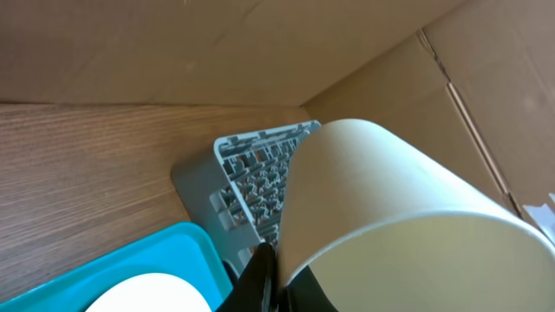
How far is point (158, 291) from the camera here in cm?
33.7

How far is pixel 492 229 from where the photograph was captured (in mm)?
84

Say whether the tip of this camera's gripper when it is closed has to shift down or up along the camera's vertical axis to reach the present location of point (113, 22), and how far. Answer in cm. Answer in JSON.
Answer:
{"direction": "up", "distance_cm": 17.1}

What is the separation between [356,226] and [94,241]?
0.370m

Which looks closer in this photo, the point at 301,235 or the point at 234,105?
the point at 301,235

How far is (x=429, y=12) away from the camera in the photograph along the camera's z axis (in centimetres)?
75.1

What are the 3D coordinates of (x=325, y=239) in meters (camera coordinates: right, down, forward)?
(0.011, 0.019, 0.065)

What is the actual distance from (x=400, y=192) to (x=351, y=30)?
2.051ft

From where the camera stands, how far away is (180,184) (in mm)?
453

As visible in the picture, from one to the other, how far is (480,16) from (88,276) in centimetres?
108.6

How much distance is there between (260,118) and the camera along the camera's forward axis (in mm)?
786

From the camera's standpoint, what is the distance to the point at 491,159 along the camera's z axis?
85.0cm

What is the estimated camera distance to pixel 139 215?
1.287ft

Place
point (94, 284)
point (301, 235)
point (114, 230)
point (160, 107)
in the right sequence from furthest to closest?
point (160, 107) → point (114, 230) → point (94, 284) → point (301, 235)

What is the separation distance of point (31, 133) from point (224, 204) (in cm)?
25.3

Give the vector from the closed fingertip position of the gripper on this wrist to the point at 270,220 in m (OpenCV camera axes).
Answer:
(-0.016, 0.098, 0.486)

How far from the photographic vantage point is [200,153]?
0.438 m

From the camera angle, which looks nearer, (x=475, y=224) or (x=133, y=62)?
(x=475, y=224)

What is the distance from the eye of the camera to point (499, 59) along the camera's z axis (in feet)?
2.651

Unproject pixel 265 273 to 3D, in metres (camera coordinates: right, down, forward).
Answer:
(-0.003, 0.030, 0.071)

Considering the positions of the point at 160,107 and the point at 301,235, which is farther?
the point at 160,107

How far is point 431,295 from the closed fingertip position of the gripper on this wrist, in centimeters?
6.0

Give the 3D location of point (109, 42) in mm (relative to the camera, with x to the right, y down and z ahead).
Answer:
(-186, -127, 309)

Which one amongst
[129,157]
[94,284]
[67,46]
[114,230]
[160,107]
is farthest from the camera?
[160,107]

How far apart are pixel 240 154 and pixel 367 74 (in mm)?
615

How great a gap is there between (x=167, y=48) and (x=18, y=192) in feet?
0.772

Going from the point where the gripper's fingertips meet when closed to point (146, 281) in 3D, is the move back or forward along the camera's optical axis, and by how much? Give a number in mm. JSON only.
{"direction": "forward", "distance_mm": 238}
